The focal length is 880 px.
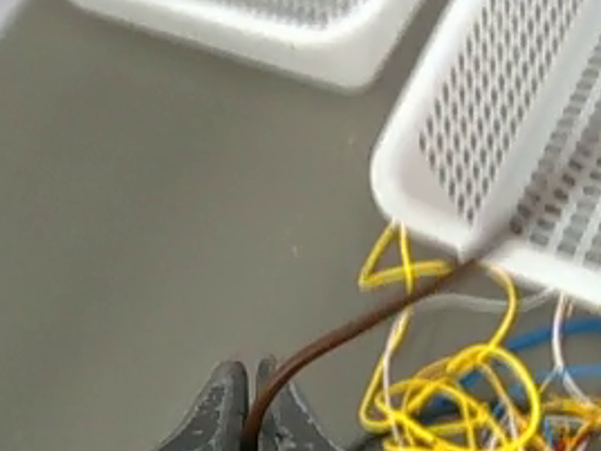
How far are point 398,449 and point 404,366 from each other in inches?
1.90

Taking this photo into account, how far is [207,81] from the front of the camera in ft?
2.108

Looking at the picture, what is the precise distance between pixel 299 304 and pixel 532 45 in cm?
20.6

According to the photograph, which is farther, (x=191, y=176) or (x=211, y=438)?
(x=191, y=176)

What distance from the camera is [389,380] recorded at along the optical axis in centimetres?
49.3

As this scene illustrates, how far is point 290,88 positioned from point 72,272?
0.196 metres

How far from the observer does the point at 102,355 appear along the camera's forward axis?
0.557m

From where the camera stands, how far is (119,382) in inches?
21.37

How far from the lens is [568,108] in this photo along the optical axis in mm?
538

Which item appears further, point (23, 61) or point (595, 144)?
point (23, 61)

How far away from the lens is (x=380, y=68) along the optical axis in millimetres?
599

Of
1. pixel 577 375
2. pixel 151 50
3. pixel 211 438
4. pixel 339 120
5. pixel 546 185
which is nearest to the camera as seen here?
pixel 211 438

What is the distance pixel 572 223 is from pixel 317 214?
155 mm

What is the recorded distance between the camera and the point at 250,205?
579mm

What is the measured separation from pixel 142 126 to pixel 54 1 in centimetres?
17.7

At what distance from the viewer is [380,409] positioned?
486 millimetres

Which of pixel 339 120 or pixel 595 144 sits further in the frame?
pixel 339 120

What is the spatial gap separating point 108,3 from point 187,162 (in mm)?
132

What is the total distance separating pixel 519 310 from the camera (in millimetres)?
490

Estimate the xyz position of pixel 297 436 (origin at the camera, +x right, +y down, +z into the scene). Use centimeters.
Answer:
(0.0, 2.6, 10.7)

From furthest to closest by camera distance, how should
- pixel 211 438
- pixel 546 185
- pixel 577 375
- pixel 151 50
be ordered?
pixel 151 50, pixel 546 185, pixel 577 375, pixel 211 438

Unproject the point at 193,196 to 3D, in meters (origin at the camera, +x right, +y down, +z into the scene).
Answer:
(-0.072, -0.019, 0.596)

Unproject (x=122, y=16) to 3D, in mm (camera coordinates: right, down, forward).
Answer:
(-135, -157, 667)
